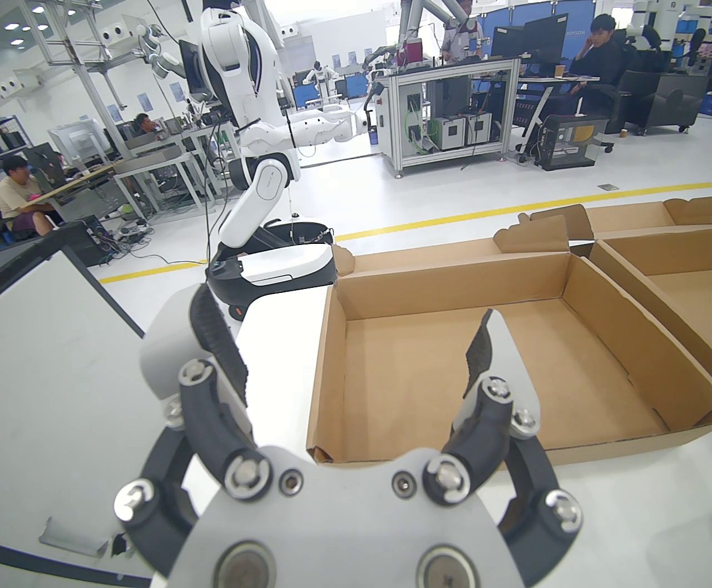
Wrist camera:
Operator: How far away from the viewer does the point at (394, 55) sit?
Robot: 2.625 meters
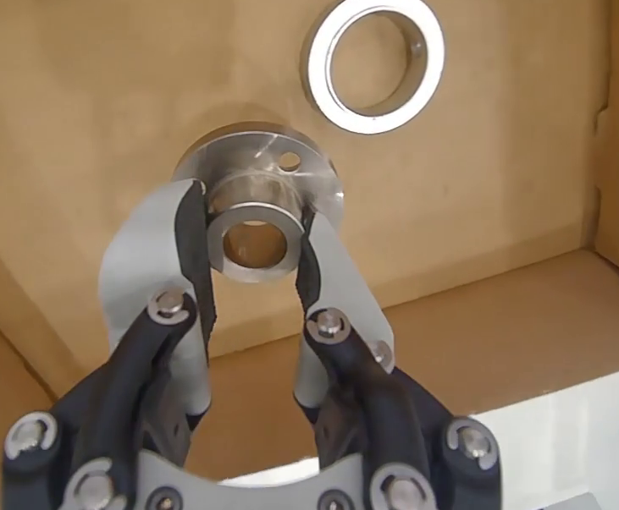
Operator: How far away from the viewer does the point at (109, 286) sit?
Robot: 0.088 meters
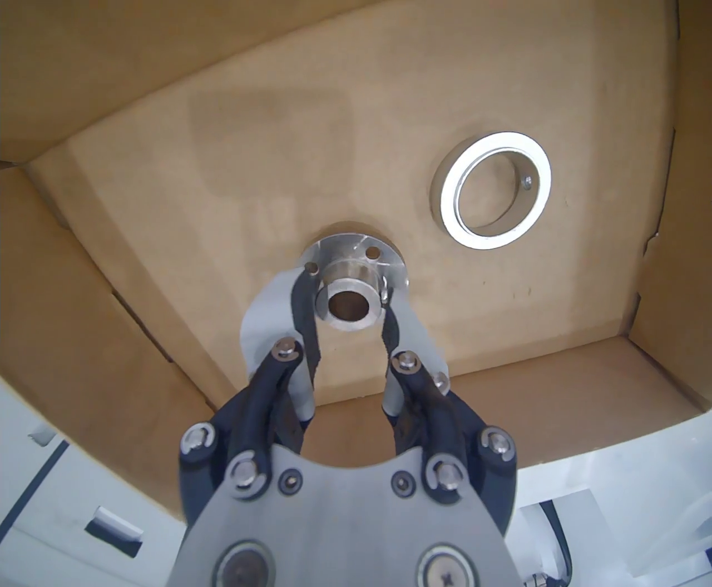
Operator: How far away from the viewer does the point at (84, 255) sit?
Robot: 0.133 meters
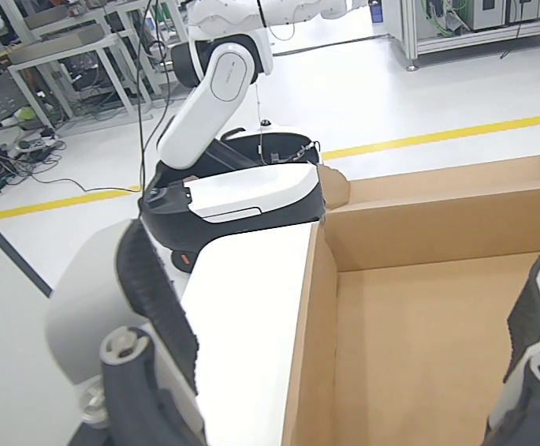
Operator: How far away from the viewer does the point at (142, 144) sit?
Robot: 2.940 meters
